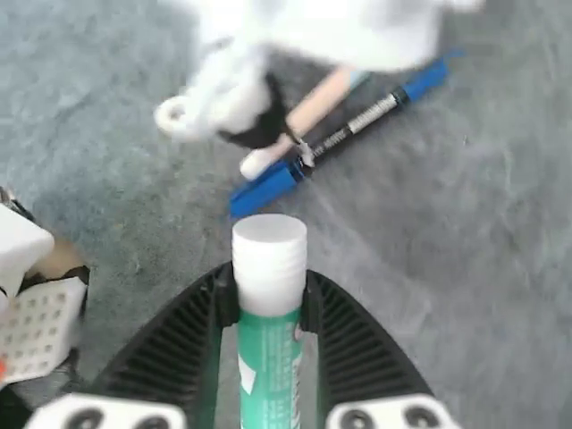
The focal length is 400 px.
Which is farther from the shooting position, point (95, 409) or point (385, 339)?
point (385, 339)

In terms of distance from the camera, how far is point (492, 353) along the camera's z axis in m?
0.242

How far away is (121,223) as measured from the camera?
0.240 meters

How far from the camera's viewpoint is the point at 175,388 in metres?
0.083

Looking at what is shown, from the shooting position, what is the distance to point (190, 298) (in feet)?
0.363

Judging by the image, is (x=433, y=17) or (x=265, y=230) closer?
(x=265, y=230)

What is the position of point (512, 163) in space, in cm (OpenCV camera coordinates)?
(12.2, -2.9, 22.9)

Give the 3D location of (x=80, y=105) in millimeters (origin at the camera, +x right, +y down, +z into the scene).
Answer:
(-123, -63, 233)

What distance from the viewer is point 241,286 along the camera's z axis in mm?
120

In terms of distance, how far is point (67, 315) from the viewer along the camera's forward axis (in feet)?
0.770

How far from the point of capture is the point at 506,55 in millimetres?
223

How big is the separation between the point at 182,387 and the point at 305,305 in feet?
0.153

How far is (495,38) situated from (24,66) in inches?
10.45

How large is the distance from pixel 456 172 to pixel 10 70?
0.861ft

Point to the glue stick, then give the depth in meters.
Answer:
(266,357), 0.124 meters

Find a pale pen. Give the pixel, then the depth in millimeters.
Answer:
(307, 111), 217 millimeters

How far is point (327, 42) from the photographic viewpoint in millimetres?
222

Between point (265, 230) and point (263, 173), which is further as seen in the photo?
point (263, 173)

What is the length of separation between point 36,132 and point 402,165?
21.3 centimetres
